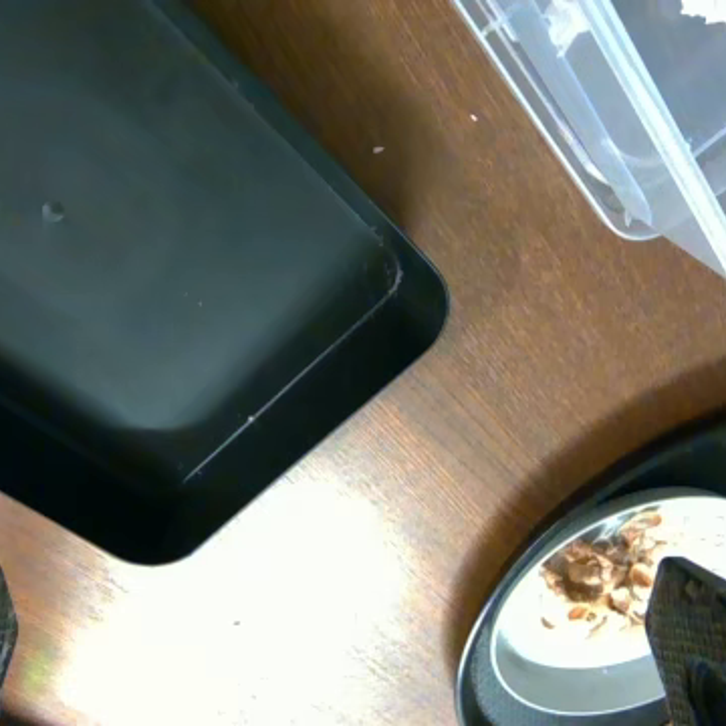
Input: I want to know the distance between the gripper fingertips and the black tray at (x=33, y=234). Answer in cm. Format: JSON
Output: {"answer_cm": 21.5}
